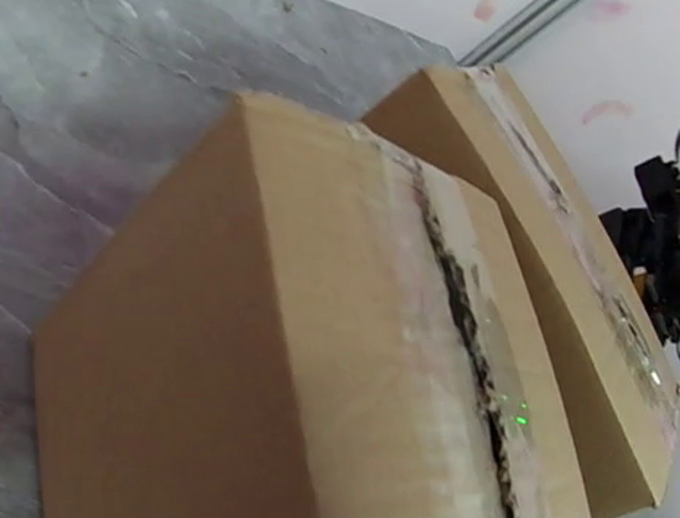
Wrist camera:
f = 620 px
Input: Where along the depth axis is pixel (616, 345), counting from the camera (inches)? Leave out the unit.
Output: 10.5
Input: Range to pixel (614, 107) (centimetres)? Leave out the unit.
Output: 76.4
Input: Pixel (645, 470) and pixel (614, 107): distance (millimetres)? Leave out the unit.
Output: 650
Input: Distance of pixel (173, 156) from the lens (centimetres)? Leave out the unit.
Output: 36.8
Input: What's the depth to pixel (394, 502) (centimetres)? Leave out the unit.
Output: 13.2
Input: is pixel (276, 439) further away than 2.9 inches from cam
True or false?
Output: true
